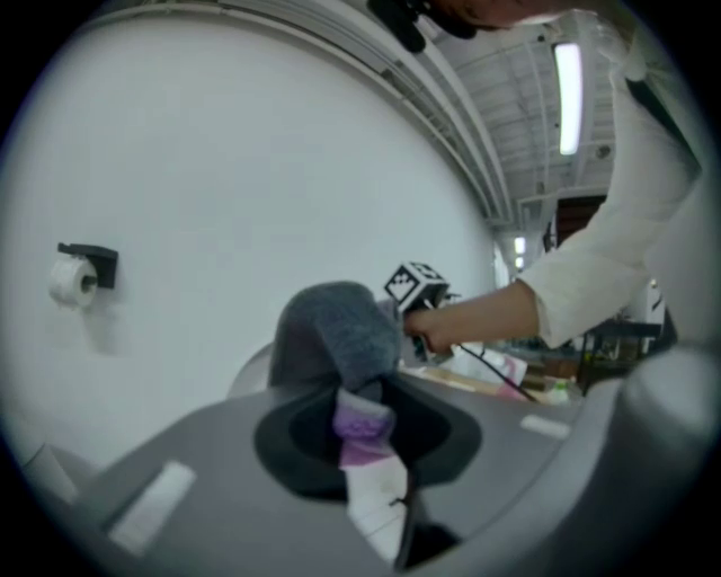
Compare the depth of the spot at (242, 346) and the cloth at (332, 334); which is closer to the camera? Return JSON. Answer: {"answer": "cloth at (332, 334)"}
How far away from the viewer does the spot at (303, 323) sit? Answer in inches. Return JSON. Answer: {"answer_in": 4.0}
Would the spot at (316, 219) be farther from the viewpoint than the spot at (408, 139)? Return JSON. Answer: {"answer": false}
Tell me if the spot at (379, 259) is nearer to the camera than 42 in. Return JSON. Answer: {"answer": true}
What depth does the camera see the spot at (450, 375) at? Answer in inches. Return JSON. Answer: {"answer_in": 29.6}
how far away is the spot at (316, 219) from the cloth at (332, 334)
Answer in inches. Return JSON. Answer: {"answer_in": 22.3}
Let me know the depth of the spot at (427, 188). Answer in inches. Return JSON. Answer: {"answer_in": 43.5}
